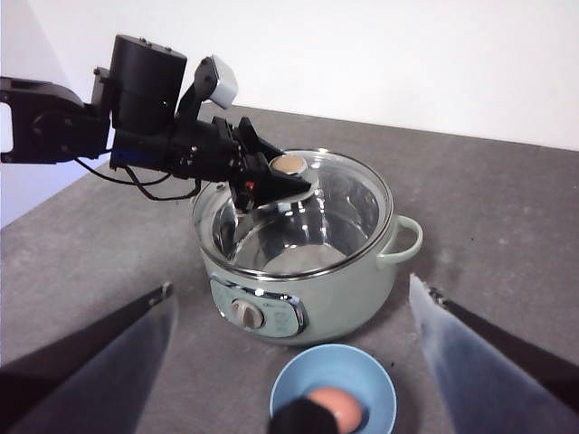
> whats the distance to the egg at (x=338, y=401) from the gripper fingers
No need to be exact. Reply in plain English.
Measured from the fingertips, the egg at (x=338, y=401) is 12 in away.
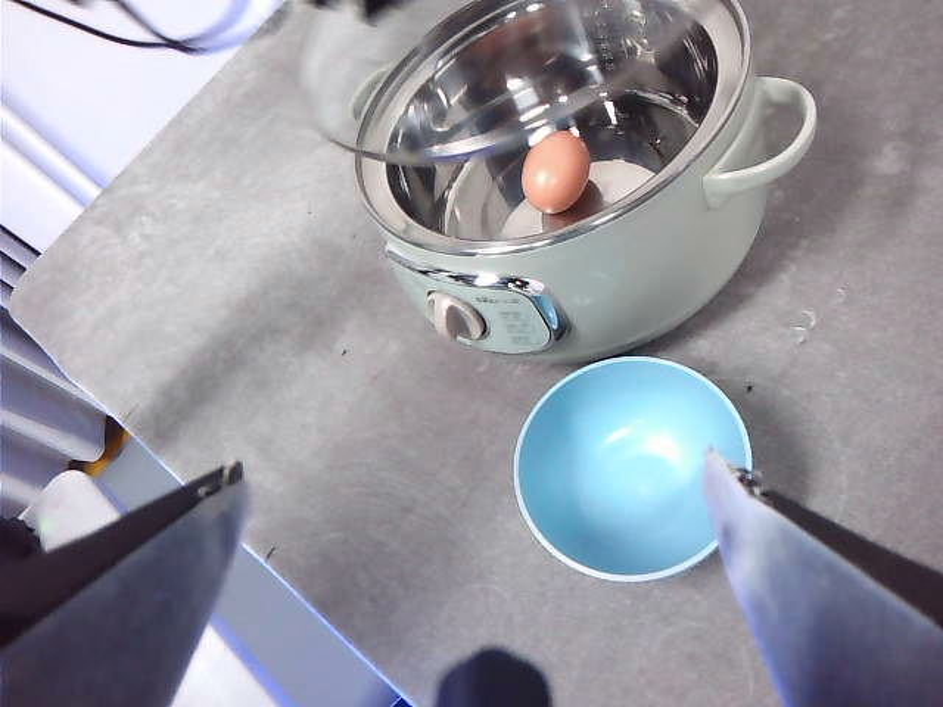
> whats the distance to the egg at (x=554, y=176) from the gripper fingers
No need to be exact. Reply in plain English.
Measured from the fingertips, the egg at (x=554, y=176) is 13 in away.
